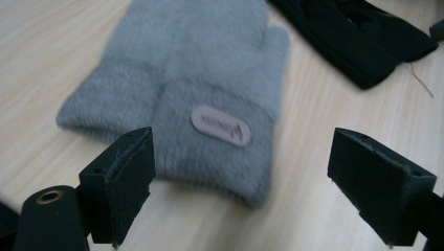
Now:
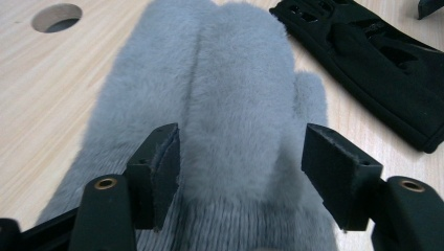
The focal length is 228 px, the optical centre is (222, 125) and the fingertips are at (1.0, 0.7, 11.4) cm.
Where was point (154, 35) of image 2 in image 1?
out of view
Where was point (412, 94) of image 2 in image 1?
[361, 44]
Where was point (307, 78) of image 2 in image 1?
[274, 29]
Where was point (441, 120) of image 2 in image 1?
[379, 63]
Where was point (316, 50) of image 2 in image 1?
[291, 14]
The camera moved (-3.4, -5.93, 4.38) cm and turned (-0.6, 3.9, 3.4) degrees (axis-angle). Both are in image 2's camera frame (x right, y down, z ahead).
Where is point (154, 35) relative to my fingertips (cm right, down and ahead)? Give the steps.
Same point in image 1: out of view, so can't triangulate
Estimated depth ≈ 17.2 cm
Right of the camera = (x - centre x) * depth / focal length = (154 - 222) * 17.2 / 228 = -5.1 cm
Down from the camera = (y - centre y) * depth / focal length = (35 - 125) * 17.2 / 228 = -6.8 cm
From the fingertips = (right, down, depth) - fingertips = (-5.1, -6.8, 17.2) - (1.0, 0.7, 11.4) = (-6.1, -7.5, 5.8) cm
Between the fingers? no
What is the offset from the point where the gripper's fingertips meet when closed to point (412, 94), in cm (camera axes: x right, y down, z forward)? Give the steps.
Same point in image 1: (361, 44)
Lens distortion: small
Without the rotation = (361, 44) rotated by (0.6, -3.9, -3.4) degrees = (336, 37)
Shift in x = 336 - 412 = -76 px
Pixels from centre = 336 - 222 = 114 px
Depth = (focal length * move right - pixels from centre * move ahead) / shift = (228 * (-3.4) - 114 * 4.38) / (-76) = (-775.2 - 499.32) / (-76) = -1274.52 / (-76) = 16.8 cm
Right of the camera ≈ 14.2 cm
Down from the camera ≈ -2.3 cm
From the fingertips = (right, down, depth) - fingertips = (14.2, -2.3, 16.8) - (1.0, 0.7, 11.4) = (13.2, -3.0, 5.4) cm
Between the fingers? no
